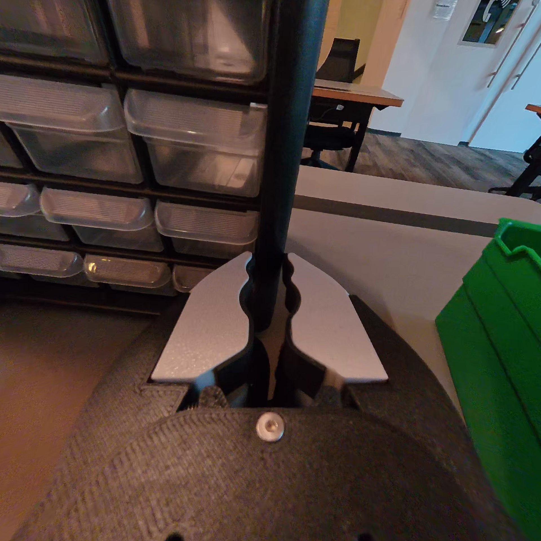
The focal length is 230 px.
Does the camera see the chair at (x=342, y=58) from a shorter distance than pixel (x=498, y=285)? no
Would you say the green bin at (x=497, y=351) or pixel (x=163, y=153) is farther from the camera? the green bin at (x=497, y=351)
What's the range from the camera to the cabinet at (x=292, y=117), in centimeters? roughly 8.2 cm
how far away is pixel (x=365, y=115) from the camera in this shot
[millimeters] roughly 1399 mm
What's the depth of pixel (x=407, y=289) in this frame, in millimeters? roughly 243 mm
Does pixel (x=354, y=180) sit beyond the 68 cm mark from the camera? no
